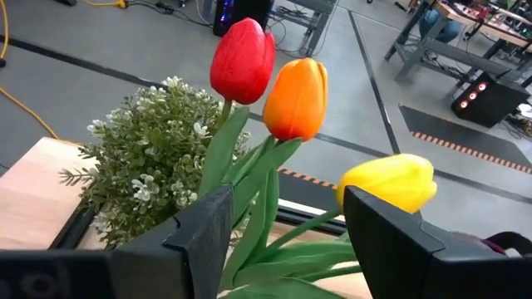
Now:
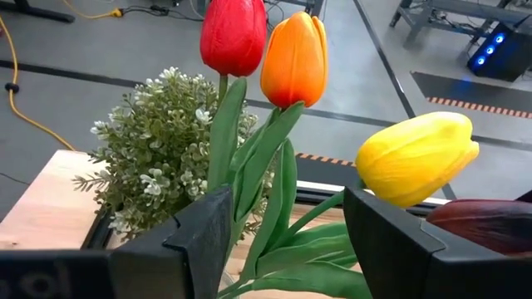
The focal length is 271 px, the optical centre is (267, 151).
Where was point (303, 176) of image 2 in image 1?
[285, 195]
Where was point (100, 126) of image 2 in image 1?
[97, 125]
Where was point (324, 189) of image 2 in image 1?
[305, 211]
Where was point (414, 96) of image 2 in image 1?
[399, 128]
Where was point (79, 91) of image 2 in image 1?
[69, 76]
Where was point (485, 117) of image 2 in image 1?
[462, 158]
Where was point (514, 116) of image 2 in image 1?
[488, 161]
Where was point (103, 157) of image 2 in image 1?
[93, 153]
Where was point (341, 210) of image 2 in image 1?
[318, 233]
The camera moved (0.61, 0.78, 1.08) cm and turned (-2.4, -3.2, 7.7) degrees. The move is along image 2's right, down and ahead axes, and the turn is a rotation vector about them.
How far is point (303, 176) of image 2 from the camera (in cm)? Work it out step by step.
Match in image 1: (285, 195)
Lens distortion: small
Without the rotation = (285, 195) rotated by (2.4, 3.2, -7.7) degrees = (305, 180)
Disparity in y = 180 - 176 = 4 px, too small to triangulate
Depth by eye ≈ 152.9 cm
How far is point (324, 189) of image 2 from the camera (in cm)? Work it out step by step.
Match in image 1: (305, 211)
Lens distortion: small
Without the rotation = (305, 211) rotated by (2.4, 3.2, -7.7) degrees = (327, 193)
Disparity in y = 193 - 189 = 4 px, too small to triangulate
Depth by eye ≈ 43.2 cm
